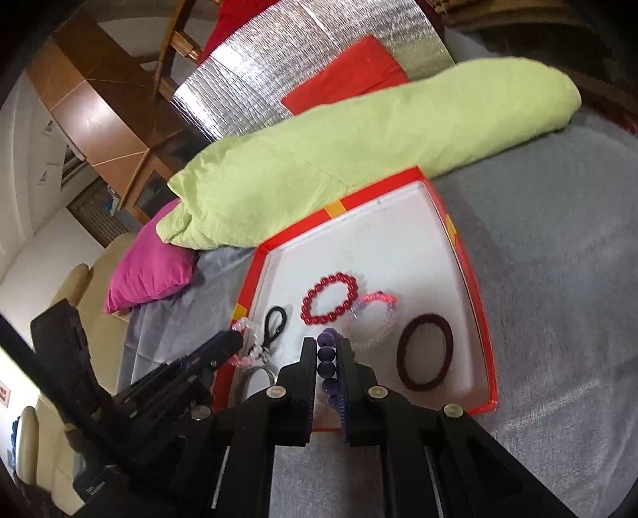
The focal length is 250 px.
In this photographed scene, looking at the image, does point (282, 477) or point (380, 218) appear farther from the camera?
point (380, 218)

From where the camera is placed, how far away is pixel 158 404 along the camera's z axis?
0.350 feet

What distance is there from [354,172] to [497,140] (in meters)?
0.20

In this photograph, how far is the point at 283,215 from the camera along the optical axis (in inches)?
15.40

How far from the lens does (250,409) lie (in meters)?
0.07

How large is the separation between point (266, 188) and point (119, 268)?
0.58 m

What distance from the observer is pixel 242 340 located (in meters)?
0.20

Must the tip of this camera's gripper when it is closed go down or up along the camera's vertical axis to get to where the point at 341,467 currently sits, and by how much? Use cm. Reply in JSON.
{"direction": "down", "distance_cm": 9.9}

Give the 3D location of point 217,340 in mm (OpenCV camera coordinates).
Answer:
(-84, 47, 178)

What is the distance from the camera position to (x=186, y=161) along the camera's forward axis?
82.7 centimetres

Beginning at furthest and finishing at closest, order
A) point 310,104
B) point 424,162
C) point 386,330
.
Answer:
point 310,104 → point 424,162 → point 386,330

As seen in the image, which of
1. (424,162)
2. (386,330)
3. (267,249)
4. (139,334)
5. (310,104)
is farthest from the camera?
(310,104)

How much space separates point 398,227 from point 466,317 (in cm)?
13.3

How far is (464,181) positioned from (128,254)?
84.7 cm

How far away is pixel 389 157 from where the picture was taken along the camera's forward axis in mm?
283

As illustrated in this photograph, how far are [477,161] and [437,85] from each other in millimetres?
127

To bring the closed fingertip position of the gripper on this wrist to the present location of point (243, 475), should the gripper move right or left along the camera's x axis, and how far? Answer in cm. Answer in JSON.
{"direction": "left", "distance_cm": 2.0}

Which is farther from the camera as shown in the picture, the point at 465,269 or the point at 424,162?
the point at 424,162

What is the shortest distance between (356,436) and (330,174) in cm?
33.0

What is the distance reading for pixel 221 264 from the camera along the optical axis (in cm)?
55.2

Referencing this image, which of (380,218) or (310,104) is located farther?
(310,104)

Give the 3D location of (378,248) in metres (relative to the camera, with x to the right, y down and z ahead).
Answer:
(0.058, -0.034, 0.251)

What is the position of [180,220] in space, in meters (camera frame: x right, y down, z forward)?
(-0.320, -0.136, 0.473)

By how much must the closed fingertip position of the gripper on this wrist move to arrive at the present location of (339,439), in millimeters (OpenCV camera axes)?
(11, 82, 27)

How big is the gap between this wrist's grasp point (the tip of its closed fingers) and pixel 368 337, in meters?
0.07

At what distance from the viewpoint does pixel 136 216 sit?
0.93m

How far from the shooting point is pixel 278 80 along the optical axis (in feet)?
2.15
